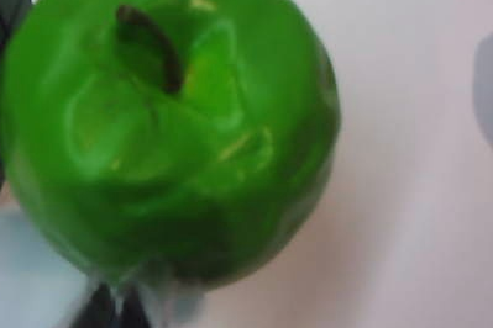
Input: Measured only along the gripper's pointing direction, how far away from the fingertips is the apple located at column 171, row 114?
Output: 2.5 cm
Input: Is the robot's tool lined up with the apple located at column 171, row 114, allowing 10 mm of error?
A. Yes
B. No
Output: B
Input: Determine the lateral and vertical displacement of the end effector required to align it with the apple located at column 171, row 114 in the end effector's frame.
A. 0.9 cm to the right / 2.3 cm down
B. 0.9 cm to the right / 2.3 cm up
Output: B
